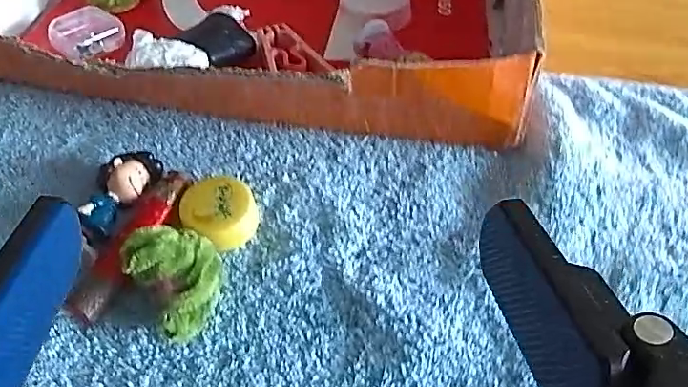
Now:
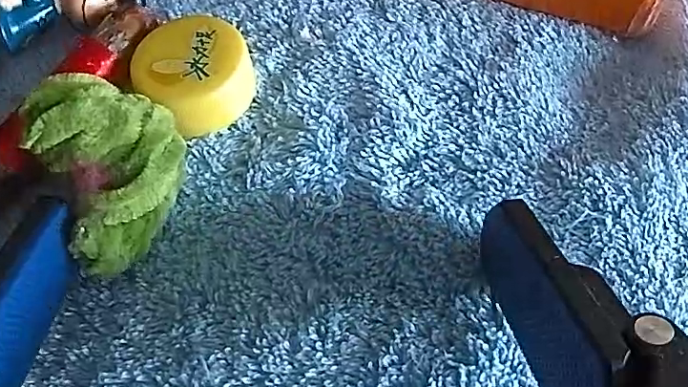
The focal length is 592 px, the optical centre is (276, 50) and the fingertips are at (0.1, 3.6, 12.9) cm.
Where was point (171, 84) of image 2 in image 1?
[208, 222]
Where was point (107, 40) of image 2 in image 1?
[165, 196]
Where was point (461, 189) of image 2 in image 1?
[392, 265]
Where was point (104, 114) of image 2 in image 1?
[172, 250]
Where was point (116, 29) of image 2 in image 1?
[165, 189]
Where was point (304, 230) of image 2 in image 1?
[301, 300]
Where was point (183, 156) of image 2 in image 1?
[221, 266]
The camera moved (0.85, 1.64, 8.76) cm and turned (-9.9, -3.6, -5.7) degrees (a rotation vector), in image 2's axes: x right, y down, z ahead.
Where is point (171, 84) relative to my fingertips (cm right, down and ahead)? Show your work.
Same point in image 1: (208, 222)
Lens distortion: small
With the camera's turn undone = (208, 222) rotated by (9.9, 3.6, 5.7) degrees = (236, 109)
Parallax in x = 236 - 171 = 65 px
Pixels from centre = 236 - 276 = -40 px
Depth = (focal length * move right - pixels from centre * move ahead) / parallax = (592 * 0.85 - (-40) * 8.76) / 65 = (503.2 - (-350.4)) / 65 = 853.6 / 65 = 13.1 cm
Right of the camera = (x - centre x) * depth / focal length = (171 - 276) * 13.1 / 592 = -2.3 cm
Down from the camera = (y - centre y) * depth / focal length = (84 - 50) * 13.1 / 592 = 0.8 cm
From the fingertips = (right, down, depth) - fingertips = (-2.3, 0.8, 13.1) - (0.1, 3.6, 12.9) = (-2.4, -2.8, 0.2) cm
Between the fingers? no
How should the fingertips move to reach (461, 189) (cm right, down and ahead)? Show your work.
Same point in image 1: (392, 265)
Lens distortion: large, but it mostly cancels out here
With the camera's turn undone = (392, 265) rotated by (9.9, 3.6, 5.7) degrees = (408, 169)
Parallax in x = 408 - 461 = -53 px
Pixels from centre = 408 - 276 = 132 px
Depth = (focal length * move right - pixels from centre * move ahead) / parallax = (592 * 0.85 - 132 * 8.76) / (-53) = (503.2 - 1156.32) / (-53) = -653.12 / (-53) = 12.3 cm
Right of the camera ≈ 4.1 cm
Down from the camera ≈ 3.1 cm
From the fingertips = (right, down, depth) - fingertips = (4.1, 3.1, 12.3) - (0.1, 3.6, 12.9) = (4.0, -0.5, -0.6) cm
Between the fingers? maybe
